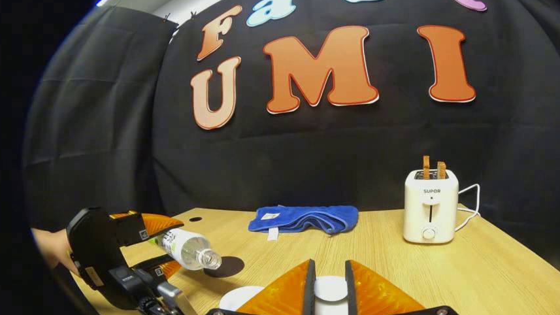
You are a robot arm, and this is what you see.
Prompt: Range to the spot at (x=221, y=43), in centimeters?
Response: 82.4cm

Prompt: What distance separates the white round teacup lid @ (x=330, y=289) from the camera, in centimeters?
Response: 10.2cm

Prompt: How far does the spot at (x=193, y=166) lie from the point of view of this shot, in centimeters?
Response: 89.5cm

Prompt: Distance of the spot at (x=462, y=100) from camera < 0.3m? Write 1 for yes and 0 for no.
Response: 0

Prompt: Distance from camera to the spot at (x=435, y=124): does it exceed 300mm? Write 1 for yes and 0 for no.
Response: 1

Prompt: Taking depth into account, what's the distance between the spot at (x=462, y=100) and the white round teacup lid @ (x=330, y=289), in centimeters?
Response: 60.3cm

